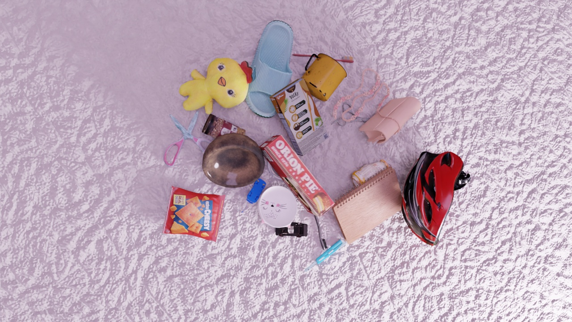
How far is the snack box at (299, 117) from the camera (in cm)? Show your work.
Opposite edges: (284, 86), (314, 147)
True span ~ 18.7 cm
Apparent span = sqrt((314 - 284)**2 + (147 - 86)**2) = 68 px
Focal length ~ 410 px
Depth = focal length * true span / apparent span = 410 * 18.7 / 68 = 112.8 cm
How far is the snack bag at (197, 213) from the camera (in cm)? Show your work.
Opposite edges: (167, 209), (220, 218)
True span ~ 14.6 cm
Apparent span = sqrt((220 - 167)**2 + (218 - 209)**2) = 54 px
Depth = focal length * true span / apparent span = 410 * 14.6 / 54 = 110.9 cm
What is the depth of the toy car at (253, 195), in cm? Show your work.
Opposite edges: (261, 178), (242, 212)
True span ~ 11.0 cm
Apparent span = sqrt((261 - 242)**2 + (212 - 178)**2) = 39 px
Depth = focal length * true span / apparent span = 410 * 11.0 / 39 = 115.6 cm
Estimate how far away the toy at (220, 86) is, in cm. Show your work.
Opposite edges: (179, 88), (248, 87)
True span ~ 18.5 cm
Apparent span = sqrt((248 - 179)**2 + (88 - 87)**2) = 69 px
Depth = focal length * true span / apparent span = 410 * 18.5 / 69 = 109.9 cm
